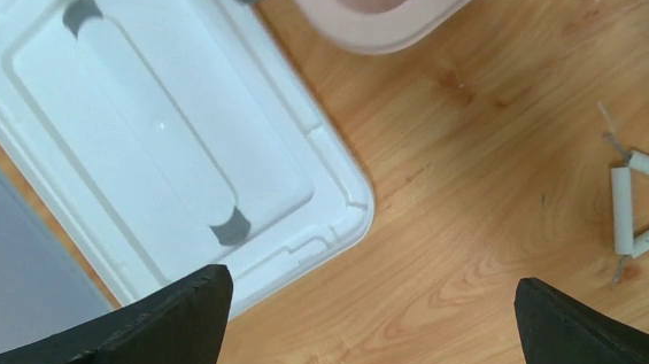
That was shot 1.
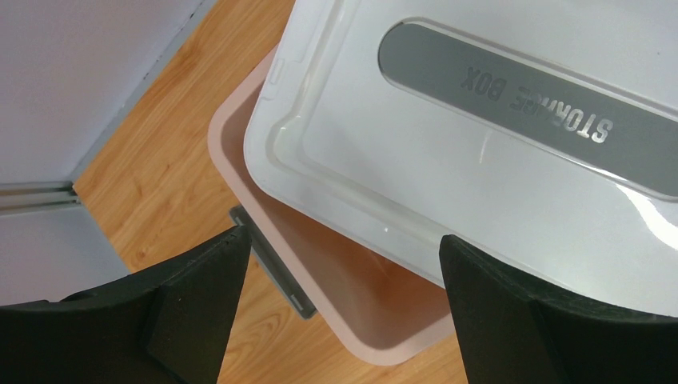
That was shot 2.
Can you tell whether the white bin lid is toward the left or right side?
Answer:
right
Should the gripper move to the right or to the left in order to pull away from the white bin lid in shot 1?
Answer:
right
